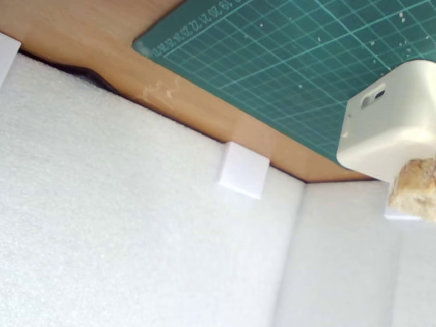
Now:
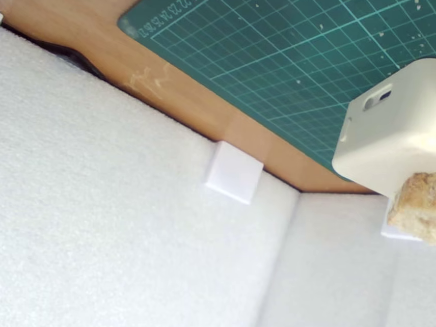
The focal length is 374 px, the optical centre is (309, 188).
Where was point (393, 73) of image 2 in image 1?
[385, 74]
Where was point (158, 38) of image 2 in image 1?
[170, 56]
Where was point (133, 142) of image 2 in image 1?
[149, 150]
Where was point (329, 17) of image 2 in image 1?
[326, 31]
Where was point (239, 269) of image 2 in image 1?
[255, 259]
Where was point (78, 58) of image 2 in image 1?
[93, 77]
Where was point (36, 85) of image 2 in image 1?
[57, 105]
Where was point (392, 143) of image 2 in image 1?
[388, 137]
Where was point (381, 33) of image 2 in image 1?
[372, 42]
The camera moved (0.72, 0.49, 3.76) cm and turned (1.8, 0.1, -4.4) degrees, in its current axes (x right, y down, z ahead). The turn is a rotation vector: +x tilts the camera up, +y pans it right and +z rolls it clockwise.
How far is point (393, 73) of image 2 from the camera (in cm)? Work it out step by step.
In image 1: (385, 74)
Lens distortion: small
With the camera's turn undone = (385, 74) rotated by (-1.8, -0.1, 4.4) degrees = (392, 93)
Disparity in y = 93 - 73 = 20 px
Pixels from centre = 93 - 188 = -95 px
Depth = (focal length * move down - pixels from centre * move ahead) / disparity = (374 * 0.49 - (-95) * 3.76) / 20 = (183.26 - (-357.2)) / 20 = 540.46 / 20 = 27.0 cm
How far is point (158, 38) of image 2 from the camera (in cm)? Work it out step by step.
In image 1: (170, 56)
Lens distortion: small
With the camera's turn undone = (170, 56) rotated by (-1.8, -0.1, 4.4) degrees = (181, 59)
Disparity in x = 181 - 158 = 23 px
Pixels from centre = 181 - 309 = -128 px
Depth = (focal length * move right - pixels from centre * move ahead) / disparity = (374 * 0.72 - (-128) * 3.76) / 23 = (269.28 - (-481.28)) / 23 = 750.56 / 23 = 32.6 cm
